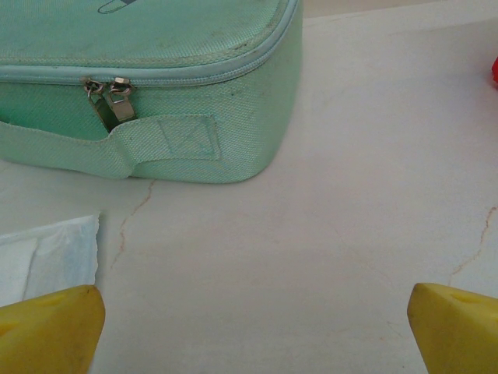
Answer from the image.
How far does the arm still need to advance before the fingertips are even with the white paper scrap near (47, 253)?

7.8 cm forward.

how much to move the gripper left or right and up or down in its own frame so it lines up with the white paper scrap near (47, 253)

It's 12.5 cm to the left and 4.5 cm down.

